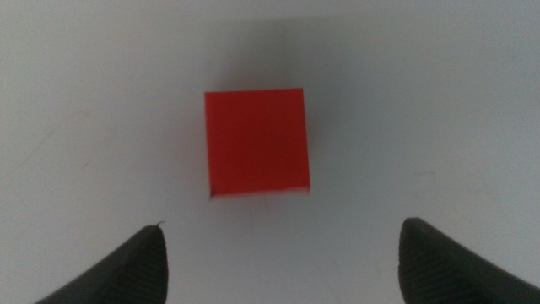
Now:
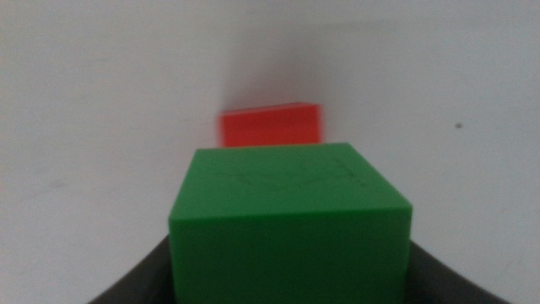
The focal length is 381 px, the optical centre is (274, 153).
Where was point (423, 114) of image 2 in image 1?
out of view
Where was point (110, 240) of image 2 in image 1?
out of view
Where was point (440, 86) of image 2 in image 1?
out of view
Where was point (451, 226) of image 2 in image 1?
out of view
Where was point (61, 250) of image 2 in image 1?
out of view
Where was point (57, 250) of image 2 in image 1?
out of view
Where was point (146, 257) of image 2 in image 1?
on the gripper
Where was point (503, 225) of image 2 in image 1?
out of view
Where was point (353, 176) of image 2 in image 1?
moved
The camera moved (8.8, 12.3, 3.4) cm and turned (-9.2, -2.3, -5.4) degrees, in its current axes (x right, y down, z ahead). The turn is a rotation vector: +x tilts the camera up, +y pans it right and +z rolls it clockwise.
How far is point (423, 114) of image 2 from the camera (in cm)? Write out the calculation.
Same point in image 1: out of view, so can't triangulate
Depth ≈ 23.7 cm
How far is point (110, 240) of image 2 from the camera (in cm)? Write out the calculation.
Same point in image 1: out of view, so can't triangulate
Depth ≈ 23.0 cm
